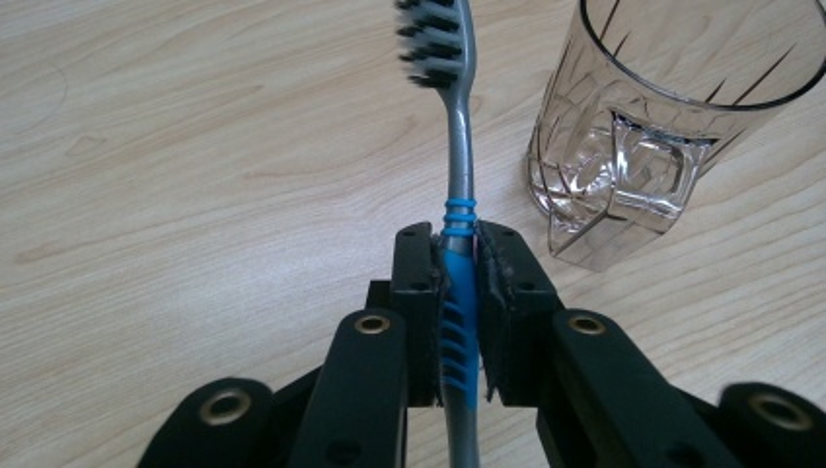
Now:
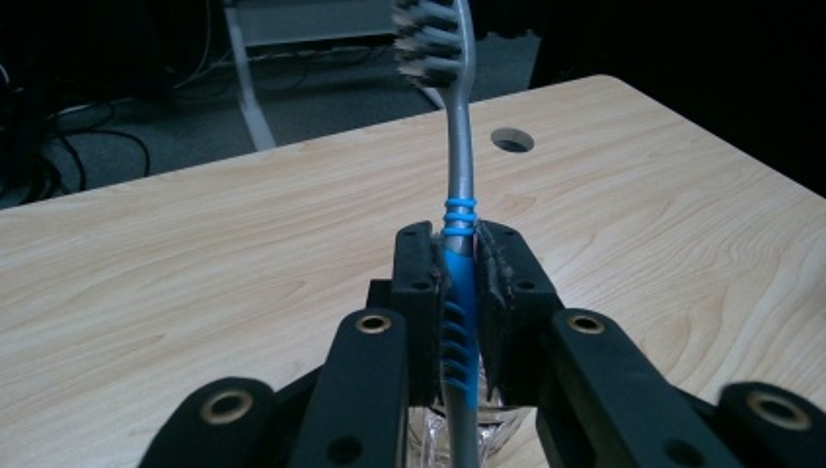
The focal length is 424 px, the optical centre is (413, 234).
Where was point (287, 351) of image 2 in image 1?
[399, 107]
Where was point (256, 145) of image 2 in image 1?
out of view
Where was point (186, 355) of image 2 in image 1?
[289, 106]
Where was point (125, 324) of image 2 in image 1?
[221, 73]
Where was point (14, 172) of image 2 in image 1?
out of view
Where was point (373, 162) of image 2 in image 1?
out of view
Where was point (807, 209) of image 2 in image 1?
out of view
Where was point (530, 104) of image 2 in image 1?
out of view
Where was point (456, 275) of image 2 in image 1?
moved
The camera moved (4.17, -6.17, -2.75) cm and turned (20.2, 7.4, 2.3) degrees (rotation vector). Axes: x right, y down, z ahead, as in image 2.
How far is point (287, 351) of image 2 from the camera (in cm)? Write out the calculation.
Same point in image 1: (399, 107)
Lens distortion: small
With the camera's turn undone = (399, 107) rotated by (-20.2, -7.4, -2.3) degrees = (343, 261)
Disparity in y = 261 − 351 = -90 px
Pixels from centre = 261 − 234 = 27 px
Depth = (focal length × move down − pixels from centre × move ahead) / disparity = (424 × (-6.17) − 27 × (-2.75)) / (-90) = (-2616.08 − (-74.25)) / (-90) = -2541.83 / (-90) = 28.2 cm
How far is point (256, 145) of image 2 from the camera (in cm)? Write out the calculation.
Same point in image 1: out of view, so can't triangulate
Depth ≈ 149.3 cm
